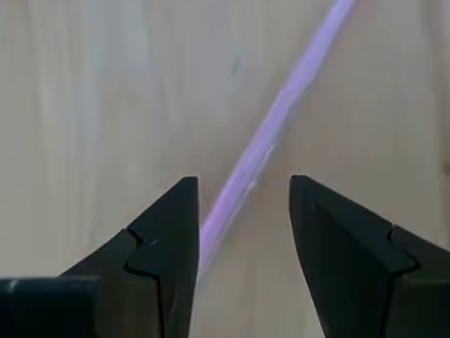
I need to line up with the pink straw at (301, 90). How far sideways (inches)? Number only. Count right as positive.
0.9
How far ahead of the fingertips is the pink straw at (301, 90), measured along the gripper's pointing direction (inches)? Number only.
1.3
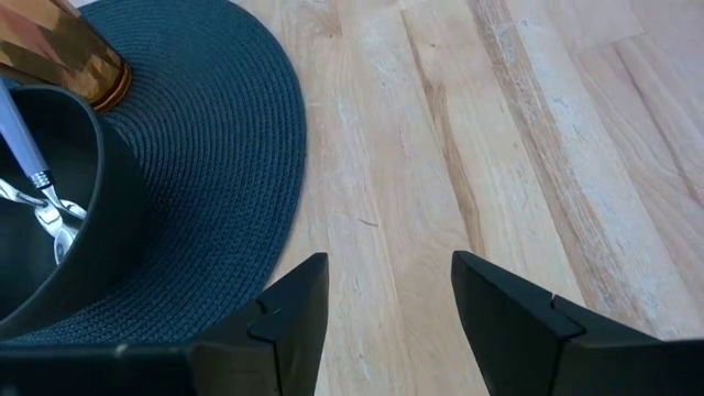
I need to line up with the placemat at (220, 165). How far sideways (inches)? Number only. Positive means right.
-4.1
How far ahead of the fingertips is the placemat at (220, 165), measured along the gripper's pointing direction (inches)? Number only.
5.8
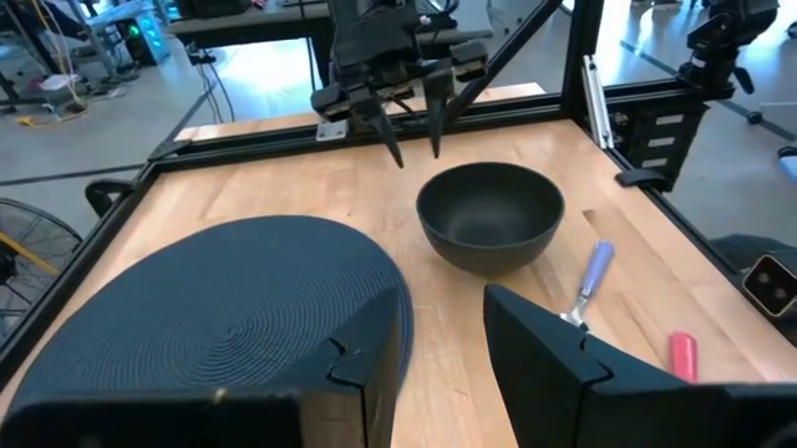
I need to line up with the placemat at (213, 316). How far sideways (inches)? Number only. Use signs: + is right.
-8.1
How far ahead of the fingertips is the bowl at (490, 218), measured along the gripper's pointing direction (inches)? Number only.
13.7
